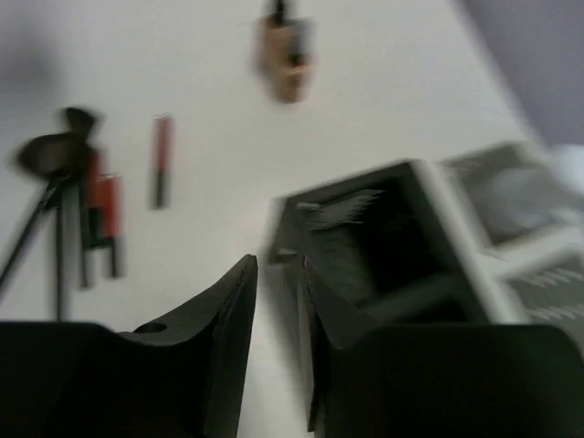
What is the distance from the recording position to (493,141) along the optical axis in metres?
0.447

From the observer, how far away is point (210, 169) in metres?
0.382

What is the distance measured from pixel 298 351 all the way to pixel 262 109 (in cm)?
26.7

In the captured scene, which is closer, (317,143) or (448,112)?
(317,143)

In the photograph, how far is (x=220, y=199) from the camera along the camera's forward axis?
1.223 feet

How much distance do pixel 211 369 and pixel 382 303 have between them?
0.586ft

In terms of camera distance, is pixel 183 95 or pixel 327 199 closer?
pixel 327 199

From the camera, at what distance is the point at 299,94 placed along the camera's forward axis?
414mm

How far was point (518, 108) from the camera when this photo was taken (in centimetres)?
46.7

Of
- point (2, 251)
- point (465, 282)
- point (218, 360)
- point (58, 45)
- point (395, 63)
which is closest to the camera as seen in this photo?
point (218, 360)

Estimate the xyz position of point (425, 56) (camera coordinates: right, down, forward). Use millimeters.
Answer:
(179, -226, 476)

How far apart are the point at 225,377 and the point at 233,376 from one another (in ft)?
0.037

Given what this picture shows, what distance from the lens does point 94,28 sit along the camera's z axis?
416 mm

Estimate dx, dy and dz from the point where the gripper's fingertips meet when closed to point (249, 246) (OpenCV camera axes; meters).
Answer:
(-0.037, 0.006, 0.212)

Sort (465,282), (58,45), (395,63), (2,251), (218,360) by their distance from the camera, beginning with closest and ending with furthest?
(218,360)
(465,282)
(2,251)
(58,45)
(395,63)

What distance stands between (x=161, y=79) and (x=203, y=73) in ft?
0.158

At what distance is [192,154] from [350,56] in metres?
0.243

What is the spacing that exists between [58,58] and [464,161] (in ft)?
1.582

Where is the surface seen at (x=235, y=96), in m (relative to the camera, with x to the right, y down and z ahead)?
(-0.066, -0.149, 0.414)

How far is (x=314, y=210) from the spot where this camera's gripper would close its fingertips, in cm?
12.4

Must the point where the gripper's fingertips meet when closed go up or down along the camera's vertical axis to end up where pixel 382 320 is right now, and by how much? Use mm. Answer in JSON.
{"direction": "down", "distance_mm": 45}

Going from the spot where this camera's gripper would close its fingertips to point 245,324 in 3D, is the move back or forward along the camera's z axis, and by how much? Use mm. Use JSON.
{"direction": "back", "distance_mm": 33}

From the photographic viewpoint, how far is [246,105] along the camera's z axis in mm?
412

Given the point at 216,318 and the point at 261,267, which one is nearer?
the point at 216,318

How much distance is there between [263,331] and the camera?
1.111 ft

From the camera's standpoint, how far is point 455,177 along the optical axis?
40.9cm

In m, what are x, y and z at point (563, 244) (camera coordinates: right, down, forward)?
(0.247, 0.018, 0.321)
